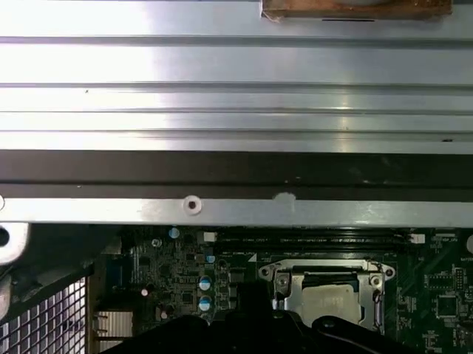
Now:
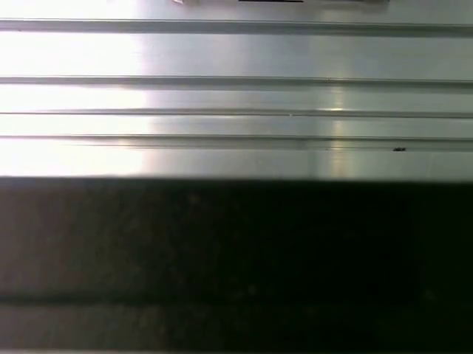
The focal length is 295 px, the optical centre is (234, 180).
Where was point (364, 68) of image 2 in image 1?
[421, 76]
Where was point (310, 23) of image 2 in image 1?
[380, 39]
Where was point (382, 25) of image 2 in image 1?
[437, 40]
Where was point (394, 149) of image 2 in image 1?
[442, 140]
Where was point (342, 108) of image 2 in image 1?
[403, 107]
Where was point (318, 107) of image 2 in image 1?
[384, 107]
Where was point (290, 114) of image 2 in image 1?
[362, 113]
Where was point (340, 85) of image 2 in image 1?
[402, 89]
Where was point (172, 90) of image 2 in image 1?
[269, 93]
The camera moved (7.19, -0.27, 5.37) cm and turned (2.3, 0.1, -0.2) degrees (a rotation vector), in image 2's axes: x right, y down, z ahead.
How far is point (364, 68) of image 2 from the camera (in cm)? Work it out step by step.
Match in image 1: (421, 76)
Lens distortion: small
With the camera's turn undone = (421, 76) rotated by (-2.3, -0.1, 0.2) degrees = (418, 90)
Disparity in x = 418 - 364 = 54 px
Pixels from centre = 418 - 234 = 184 px
Depth = (focal length * move right - pixels from centre * move ahead) / disparity = (295 * 7.19 - 184 * 5.37) / 54 = (2121.05 - 988.08) / 54 = 1132.97 / 54 = 21.0 cm
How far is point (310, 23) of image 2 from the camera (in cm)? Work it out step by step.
Match in image 1: (380, 39)
Lens distortion: small
With the camera's turn undone = (380, 39) rotated by (-2.3, -0.1, 0.2) degrees = (377, 54)
Disparity in x = 377 - 310 = 67 px
Pixels from centre = 377 - 234 = 143 px
Depth = (focal length * move right - pixels from centre * move ahead) / disparity = (295 * 7.19 - 143 * 5.37) / 67 = (2121.05 - 767.91) / 67 = 1353.14 / 67 = 20.2 cm
